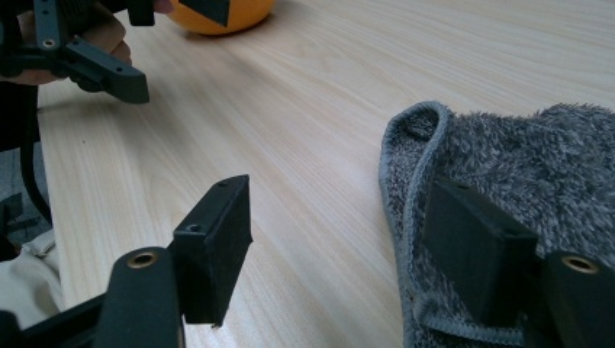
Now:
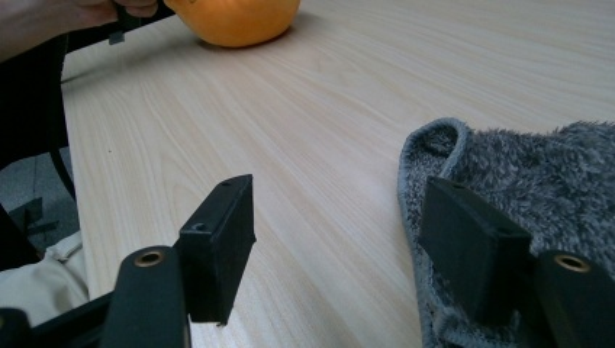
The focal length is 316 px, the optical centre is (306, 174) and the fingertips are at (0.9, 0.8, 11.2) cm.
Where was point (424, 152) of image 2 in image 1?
[406, 137]
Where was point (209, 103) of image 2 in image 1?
[190, 93]
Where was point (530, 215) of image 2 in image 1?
[511, 198]
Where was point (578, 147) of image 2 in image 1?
[557, 129]
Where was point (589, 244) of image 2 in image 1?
[568, 225]
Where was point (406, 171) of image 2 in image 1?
[388, 157]
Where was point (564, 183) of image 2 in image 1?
[545, 165]
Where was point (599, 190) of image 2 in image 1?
[578, 172]
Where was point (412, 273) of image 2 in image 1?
[394, 259]
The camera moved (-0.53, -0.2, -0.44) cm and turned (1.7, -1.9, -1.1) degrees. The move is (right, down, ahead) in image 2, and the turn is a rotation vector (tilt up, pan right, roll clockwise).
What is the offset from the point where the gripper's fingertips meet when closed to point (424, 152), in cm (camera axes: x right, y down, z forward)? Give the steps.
In image 1: (406, 137)
Lens distortion: small
Without the rotation = (406, 137) rotated by (-1.7, 1.9, 1.1) degrees = (418, 148)
Shift in x = 418 − 424 = -6 px, too small to triangulate
Depth ≈ 17.8 cm
Right of the camera = (x − centre x) × depth ÷ focal length = (424 − 306) × 17.8 ÷ 316 = 6.6 cm
Down from the camera = (y − centre y) × depth ÷ focal length = (152 − 174) × 17.8 ÷ 316 = -1.2 cm
Offset = (right, down, depth) − fingertips = (6.6, -1.2, 17.8) − (0.9, 0.8, 11.2) = (5.7, -2.0, 6.6) cm
Would the fingertips close on that exact spot? no
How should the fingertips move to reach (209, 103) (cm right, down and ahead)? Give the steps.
In image 1: (190, 93)
Lens distortion: small
Without the rotation = (190, 93) rotated by (-1.7, 1.9, 1.1) degrees = (204, 102)
Shift in x = 204 − 209 = -5 px, too small to triangulate
Depth ≈ 30.0 cm
Right of the camera = (x − centre x) × depth ÷ focal length = (209 − 306) × 30.0 ÷ 316 = -9.2 cm
Down from the camera = (y − centre y) × depth ÷ focal length = (103 − 174) × 30.0 ÷ 316 = -6.7 cm
Offset = (right, down, depth) − fingertips = (-9.2, -6.7, 30.0) − (0.9, 0.8, 11.2) = (-10.1, -7.5, 18.8) cm
Would the fingertips close on that exact spot? no
